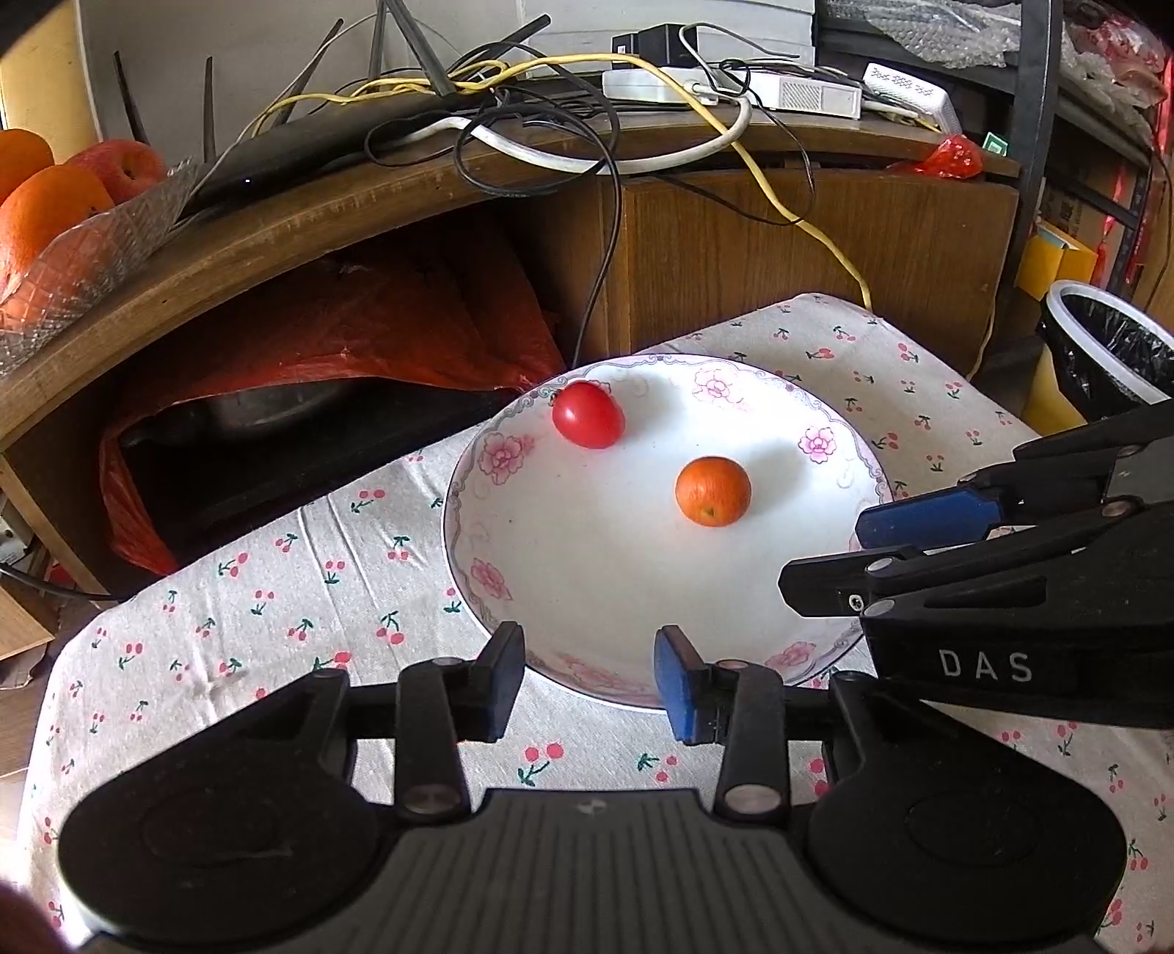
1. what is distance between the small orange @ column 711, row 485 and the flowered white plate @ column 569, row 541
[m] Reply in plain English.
Approximately 0.064m.
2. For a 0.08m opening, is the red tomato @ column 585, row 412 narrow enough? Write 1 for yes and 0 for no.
1
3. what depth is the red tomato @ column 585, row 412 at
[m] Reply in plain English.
About 0.251m from the camera.
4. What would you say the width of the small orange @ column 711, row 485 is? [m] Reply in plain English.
0.032m, roughly.
